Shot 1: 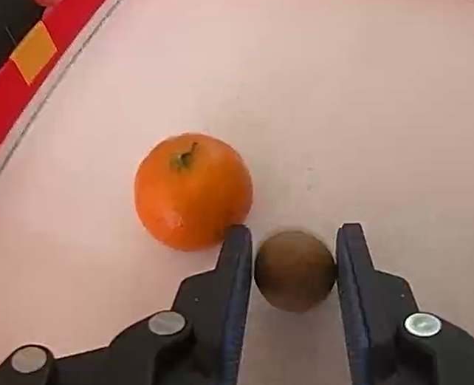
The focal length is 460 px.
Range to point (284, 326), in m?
0.129
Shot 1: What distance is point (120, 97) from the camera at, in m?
0.187
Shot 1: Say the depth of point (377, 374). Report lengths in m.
0.073
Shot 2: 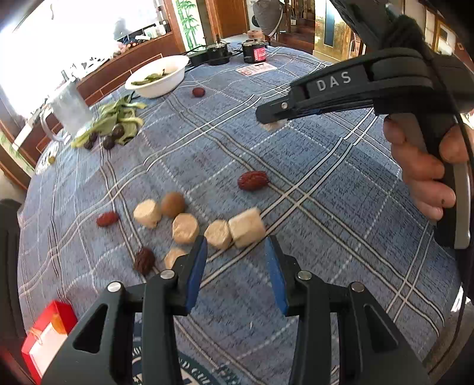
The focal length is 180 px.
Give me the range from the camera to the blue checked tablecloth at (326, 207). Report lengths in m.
0.158
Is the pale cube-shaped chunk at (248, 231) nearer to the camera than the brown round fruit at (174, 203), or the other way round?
pale cube-shaped chunk
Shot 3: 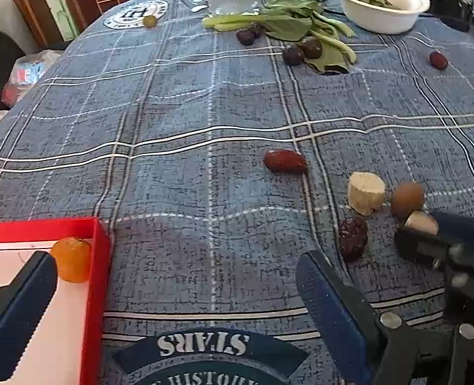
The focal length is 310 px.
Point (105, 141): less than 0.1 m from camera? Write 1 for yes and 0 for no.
0
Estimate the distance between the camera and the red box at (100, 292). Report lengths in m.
0.166
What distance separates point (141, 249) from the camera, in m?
0.198
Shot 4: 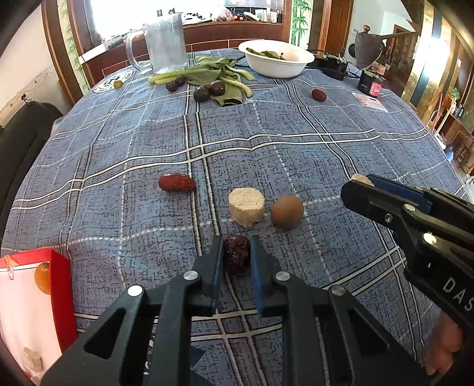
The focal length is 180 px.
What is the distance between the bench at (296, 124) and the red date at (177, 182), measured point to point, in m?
0.155
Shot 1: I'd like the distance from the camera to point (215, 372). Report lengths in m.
0.076
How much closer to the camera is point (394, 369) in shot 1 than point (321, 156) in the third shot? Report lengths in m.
0.161
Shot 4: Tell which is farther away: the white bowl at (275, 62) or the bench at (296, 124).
white bowl
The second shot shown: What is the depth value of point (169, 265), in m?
0.134
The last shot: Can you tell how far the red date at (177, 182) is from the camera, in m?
0.145
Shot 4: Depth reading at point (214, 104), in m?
0.226
